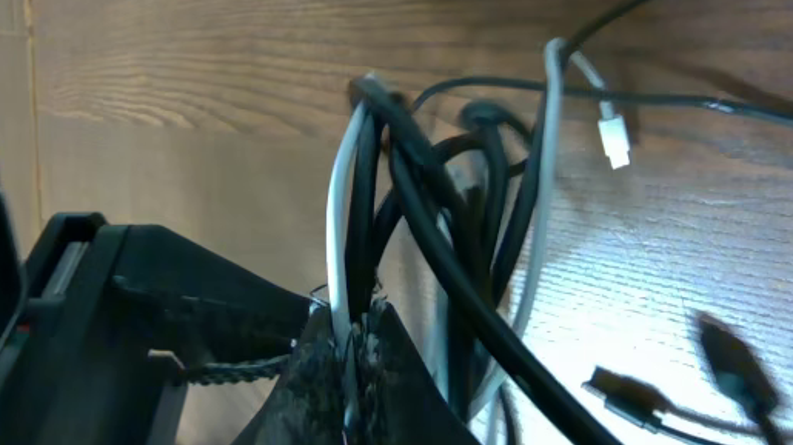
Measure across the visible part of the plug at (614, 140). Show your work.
Real span ≈ 2.3 cm
Opposite edges: (609, 118), (621, 165)
Span in pixels = √((621 - 609)² + (165 - 118)²) = 49 px
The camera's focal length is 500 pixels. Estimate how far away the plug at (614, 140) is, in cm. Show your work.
Depth = focal length × real span / span in pixels = 500 × 2.3 / 49 = 23.5 cm
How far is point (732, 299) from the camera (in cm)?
21.0
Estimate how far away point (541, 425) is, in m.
0.271
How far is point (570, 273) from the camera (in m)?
0.256
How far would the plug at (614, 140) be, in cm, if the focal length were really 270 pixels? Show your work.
Depth = focal length × real span / span in pixels = 270 × 2.3 / 49 = 12.7 cm
